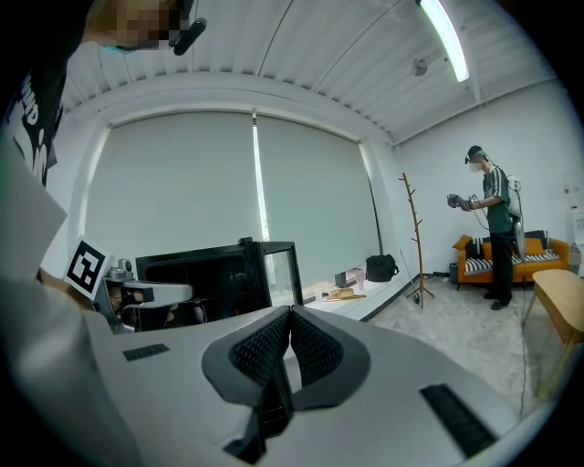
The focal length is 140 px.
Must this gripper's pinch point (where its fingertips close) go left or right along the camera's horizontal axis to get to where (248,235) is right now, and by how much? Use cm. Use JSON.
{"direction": "left", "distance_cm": 36.0}

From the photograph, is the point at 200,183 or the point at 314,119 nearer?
the point at 200,183

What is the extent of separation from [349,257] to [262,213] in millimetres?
1121

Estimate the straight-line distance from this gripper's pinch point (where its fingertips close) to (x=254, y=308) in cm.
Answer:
31.4

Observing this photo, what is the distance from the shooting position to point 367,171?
6.388ft

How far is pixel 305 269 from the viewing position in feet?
4.219

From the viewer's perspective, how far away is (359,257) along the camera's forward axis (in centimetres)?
163.9

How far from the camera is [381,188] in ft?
5.925

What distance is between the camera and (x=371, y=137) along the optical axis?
6.023 feet

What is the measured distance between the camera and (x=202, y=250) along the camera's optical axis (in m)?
0.359

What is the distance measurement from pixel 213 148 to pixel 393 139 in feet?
10.423

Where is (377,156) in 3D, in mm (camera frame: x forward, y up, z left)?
(1786, 1244, -1327)

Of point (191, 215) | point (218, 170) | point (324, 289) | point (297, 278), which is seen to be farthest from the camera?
point (324, 289)

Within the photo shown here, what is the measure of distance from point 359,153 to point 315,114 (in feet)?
3.169

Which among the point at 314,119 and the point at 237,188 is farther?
the point at 314,119

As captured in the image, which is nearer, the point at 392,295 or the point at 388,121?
the point at 392,295

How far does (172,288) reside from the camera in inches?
5.87

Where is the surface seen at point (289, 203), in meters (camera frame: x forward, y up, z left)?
(1.288, 0.302, 0.028)

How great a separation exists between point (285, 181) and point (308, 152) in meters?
0.536

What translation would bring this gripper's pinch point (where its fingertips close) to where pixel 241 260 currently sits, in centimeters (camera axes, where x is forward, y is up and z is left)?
(31.4, -2.6, 15.7)

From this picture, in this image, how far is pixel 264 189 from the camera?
1.197 meters

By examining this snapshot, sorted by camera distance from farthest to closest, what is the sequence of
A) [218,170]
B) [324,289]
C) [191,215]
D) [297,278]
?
[324,289] → [218,170] → [191,215] → [297,278]

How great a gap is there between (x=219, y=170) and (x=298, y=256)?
3.476 ft

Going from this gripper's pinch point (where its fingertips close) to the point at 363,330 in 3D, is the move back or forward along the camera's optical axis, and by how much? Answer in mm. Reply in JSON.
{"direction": "back", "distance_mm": 35}

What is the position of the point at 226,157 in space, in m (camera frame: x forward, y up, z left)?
(1.085, 0.713, 0.599)

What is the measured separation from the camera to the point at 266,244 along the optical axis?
16.34 inches

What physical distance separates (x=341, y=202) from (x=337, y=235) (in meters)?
0.430
